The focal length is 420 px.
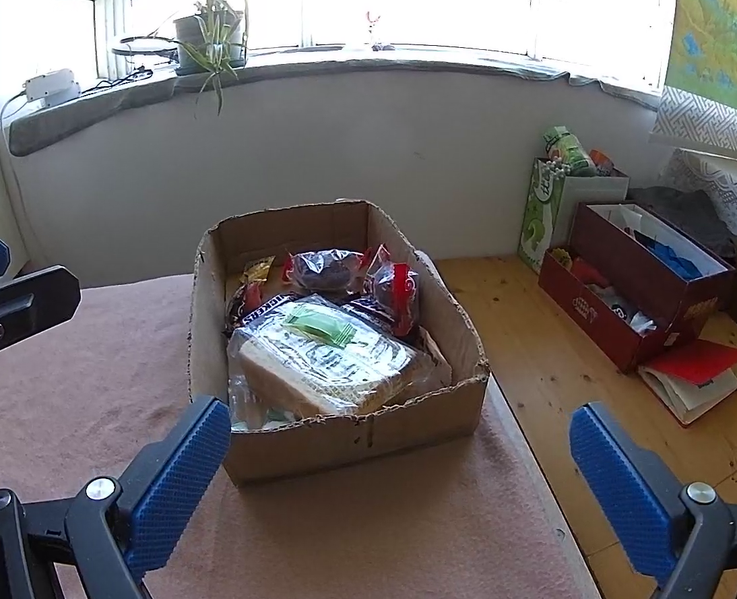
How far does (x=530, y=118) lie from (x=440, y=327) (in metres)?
0.67

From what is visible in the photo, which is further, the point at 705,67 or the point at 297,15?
the point at 297,15

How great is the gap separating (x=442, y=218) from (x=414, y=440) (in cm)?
70.0

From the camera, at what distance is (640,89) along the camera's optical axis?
0.73 metres

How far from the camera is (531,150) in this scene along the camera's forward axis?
0.81 m

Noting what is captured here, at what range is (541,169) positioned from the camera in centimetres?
79.7

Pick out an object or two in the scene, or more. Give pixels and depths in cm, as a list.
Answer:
- small green packet (321, 327): 28.1 cm
- counter (354, 586): 18.0 cm

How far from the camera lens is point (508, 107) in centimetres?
74.5

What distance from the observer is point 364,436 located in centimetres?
21.5

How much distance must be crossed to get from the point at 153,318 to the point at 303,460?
0.790ft

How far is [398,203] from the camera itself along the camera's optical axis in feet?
2.75

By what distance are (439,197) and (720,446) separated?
2.398ft

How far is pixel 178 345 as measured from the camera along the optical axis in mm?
338

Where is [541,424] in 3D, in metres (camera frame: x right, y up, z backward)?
(0.253, -0.187, -0.559)

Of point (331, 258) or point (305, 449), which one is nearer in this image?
point (305, 449)

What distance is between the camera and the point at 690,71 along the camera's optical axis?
2.213ft

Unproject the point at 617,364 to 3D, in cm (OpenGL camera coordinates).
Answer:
(43.5, -11.8, -63.3)

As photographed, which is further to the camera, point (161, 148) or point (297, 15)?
point (297, 15)
